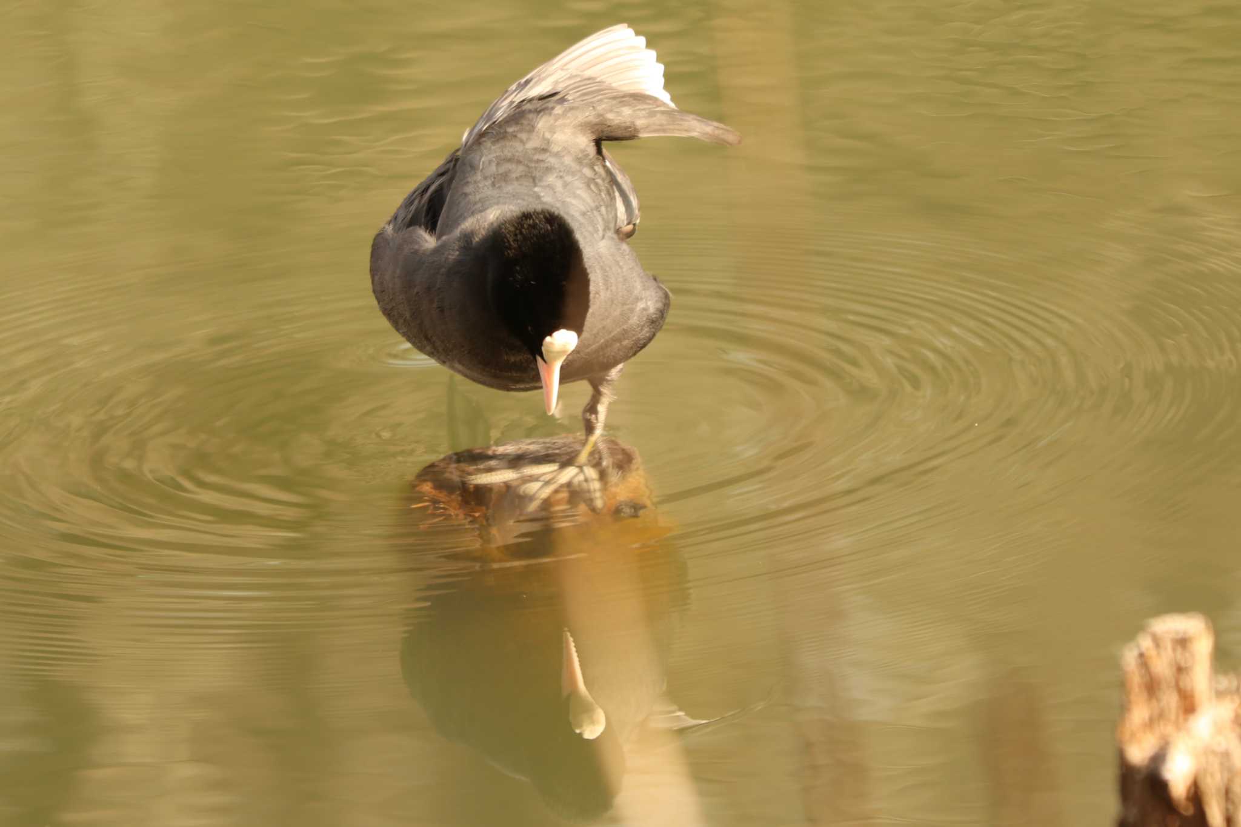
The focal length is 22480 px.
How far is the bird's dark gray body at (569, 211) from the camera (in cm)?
1193.6
